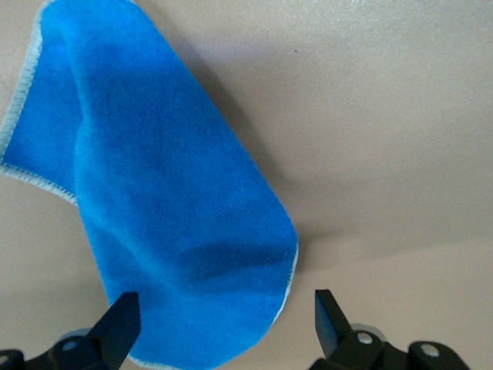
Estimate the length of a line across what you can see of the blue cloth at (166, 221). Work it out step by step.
True size ≈ 21.5 cm
Edge pixels: (33, 33), (252, 344)
Size in pixels = √((252 − 33)² + (344 − 33)²) = 380 px
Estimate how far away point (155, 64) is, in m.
0.13
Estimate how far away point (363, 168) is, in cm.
16.0
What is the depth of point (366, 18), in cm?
12.9
